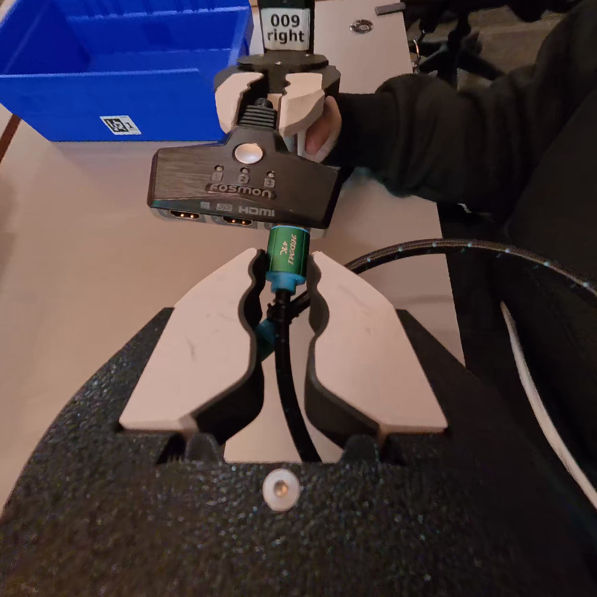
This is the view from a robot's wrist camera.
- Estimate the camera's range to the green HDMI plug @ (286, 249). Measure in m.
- I'd estimate 0.139 meters.
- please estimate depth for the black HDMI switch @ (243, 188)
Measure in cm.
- Depth: 15.0 centimeters.
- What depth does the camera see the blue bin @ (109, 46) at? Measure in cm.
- Estimated at 45.0 centimeters.
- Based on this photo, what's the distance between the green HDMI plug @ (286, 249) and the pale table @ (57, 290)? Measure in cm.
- I'd say 33.3 centimeters.
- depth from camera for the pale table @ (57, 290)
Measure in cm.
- Close to 33.5 centimeters.
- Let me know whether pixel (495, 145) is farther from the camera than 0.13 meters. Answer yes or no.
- Yes
